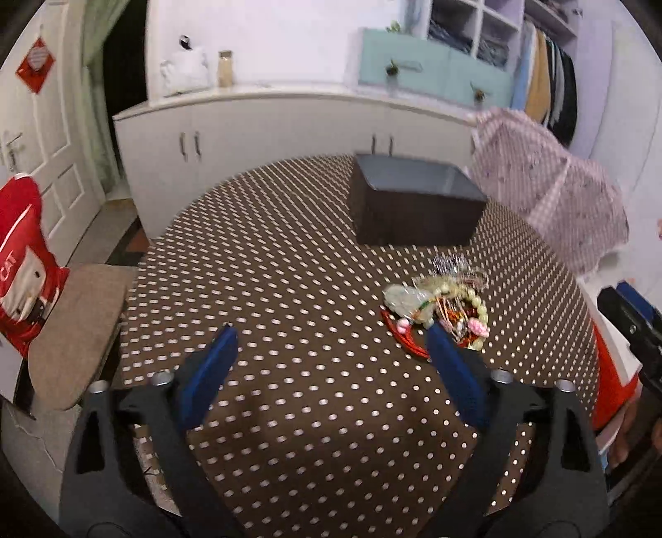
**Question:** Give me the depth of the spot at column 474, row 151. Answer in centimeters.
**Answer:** 90.0 centimeters

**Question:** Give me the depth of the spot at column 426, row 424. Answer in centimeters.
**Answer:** 13.4 centimeters

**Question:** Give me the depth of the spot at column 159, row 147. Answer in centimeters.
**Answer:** 80.4 centimeters

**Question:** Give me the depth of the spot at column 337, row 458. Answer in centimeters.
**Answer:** 11.6 centimeters

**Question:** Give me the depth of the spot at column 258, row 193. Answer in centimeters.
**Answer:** 31.9 centimeters

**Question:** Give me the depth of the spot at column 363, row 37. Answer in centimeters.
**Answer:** 67.8 centimeters

